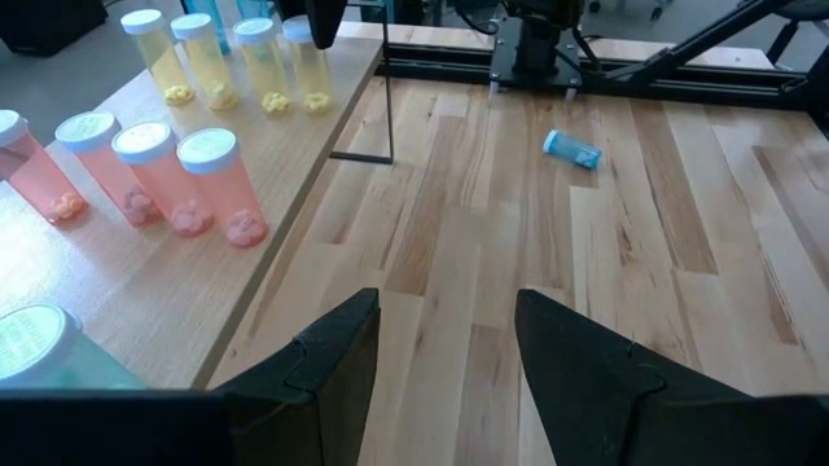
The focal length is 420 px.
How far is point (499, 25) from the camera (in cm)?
68.3
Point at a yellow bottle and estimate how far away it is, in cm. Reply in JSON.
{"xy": [194, 30], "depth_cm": 28.0}
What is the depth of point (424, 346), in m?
0.347
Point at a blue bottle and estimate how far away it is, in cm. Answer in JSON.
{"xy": [562, 146], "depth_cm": 48.9}
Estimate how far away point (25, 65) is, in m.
2.476
